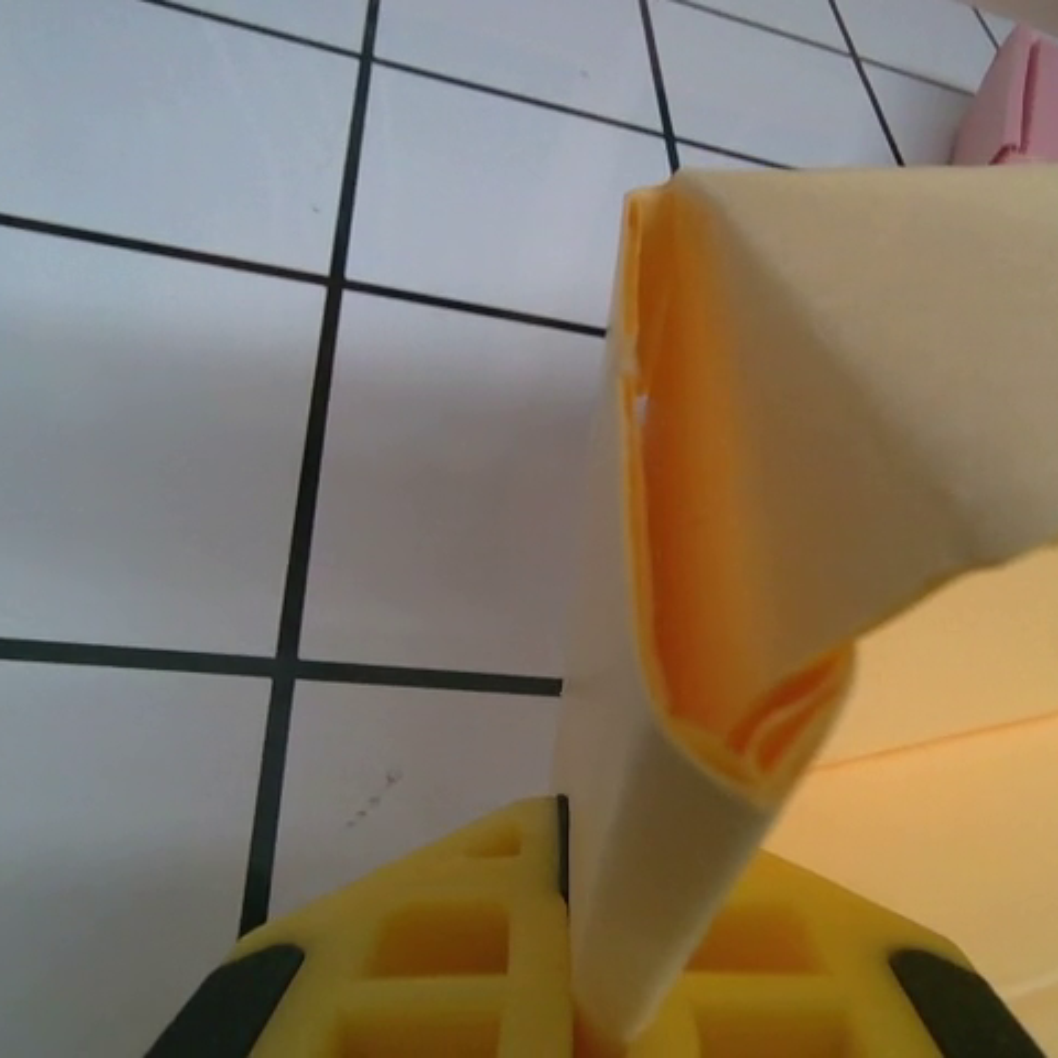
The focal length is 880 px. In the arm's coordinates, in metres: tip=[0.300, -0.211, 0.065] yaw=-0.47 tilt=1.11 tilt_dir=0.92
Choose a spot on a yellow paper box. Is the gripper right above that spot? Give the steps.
Yellow paper box: at (944, 441)
Where the gripper would land: (597, 851)
Error right in the image ≈ 0.001 m
Error up in the image ≈ 0.009 m
Image right, in the arm's axes = (cos(yaw), sin(yaw)) = (cos(-0.47), sin(-0.47)) = (0.892, -0.453)
Image up, in the arm's axes = (-sin(yaw), cos(yaw)) = (0.453, 0.892)
Move = error right * image right + error up * image up = 0.001 * (0.892, -0.453) + 0.009 * (0.453, 0.892) = (0.005, 0.008) m
Goal = tip + move = (0.300, -0.211) + (0.005, 0.008) = (0.305, -0.203) m
Length of the move = sqrt(0.005^2 + 0.008^2) = 0.009 m
Lined up (within 0.02 m)? 0.009 < 0.02, so yes
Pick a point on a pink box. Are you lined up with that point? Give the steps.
Pink box: at (1045, 104)
Where the gripper would land: (597, 851)
Error right in the image ≈ 0.169 m
Error up in the image ≈ 0.271 m
Image right, in the arm's axes = (cos(yaw), sin(yaw)) = (cos(-0.47), sin(-0.47)) = (0.892, -0.453)
Image up, in the arm's axes = (-sin(yaw), cos(yaw)) = (0.453, 0.892)
Move = error right * image right + error up * image up = 0.169 * (0.892, -0.453) + 0.271 * (0.453, 0.892) = (0.274, 0.165) m
Goal = tip + move = (0.300, -0.211) + (0.274, 0.165) = (0.574, -0.046) m
Length of the move = sqrt(0.274^2 + 0.165^2) = 0.320 m
Lined up (within 0.02 m)? 0.320 >= 0.02, so no
